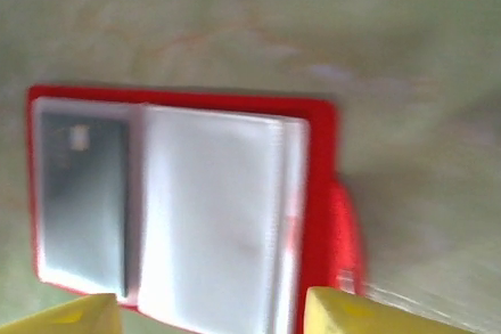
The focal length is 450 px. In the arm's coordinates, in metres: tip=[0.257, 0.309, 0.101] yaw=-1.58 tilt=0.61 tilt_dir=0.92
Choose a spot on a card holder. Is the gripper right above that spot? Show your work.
Card holder: pixel (179, 218)
Where the gripper would land: (321, 216)
Gap right in the picture ≈ -0.060 m
Gap up in the picture ≈ -0.006 m
Picture right, in the arm's axes = (cos(yaw), sin(yaw)) = (cos(-1.58), sin(-1.58)) = (-0.009, -1.000)
Picture up, in the arm's axes = (-sin(yaw), cos(yaw)) = (1.000, -0.009)
Move = gap right × picture right + gap up × picture up = -0.060 × (-0.009, -1.000) + (-0.006) × (1.000, -0.009) = (-0.005, 0.060) m
Target = tip + move = (0.257, 0.309) + (-0.005, 0.060) = (0.252, 0.369) m
Distance to move = √((-0.005)² + 0.060²) = 0.060 m
Lined up (within 0.02 m)? 0.060 ≥ 0.02, so no
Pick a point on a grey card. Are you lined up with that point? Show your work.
Grey card: pixel (79, 197)
Where the gripper would land: (321, 216)
Gap right in the picture ≈ -0.119 m
Gap up in the picture ≈ -0.002 m
Picture right, in the arm's axes = (cos(yaw), sin(yaw)) = (cos(-1.58), sin(-1.58)) = (-0.009, -1.000)
Picture up, in the arm's axes = (-sin(yaw), cos(yaw)) = (1.000, -0.009)
Move = gap right × picture right + gap up × picture up = -0.119 × (-0.009, -1.000) + (-0.002) × (1.000, -0.009) = (-0.001, 0.119) m
Target = tip + move = (0.257, 0.309) + (-0.001, 0.119) = (0.256, 0.428) m
Distance to move = √((-0.001)² + 0.119²) = 0.119 m
Lined up (within 0.02 m)? 0.119 ≥ 0.02, so no
